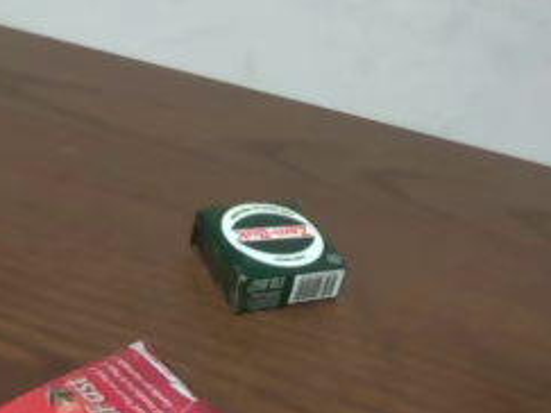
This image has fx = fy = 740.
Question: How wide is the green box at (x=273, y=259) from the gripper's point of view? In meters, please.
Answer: Just about 0.069 meters.

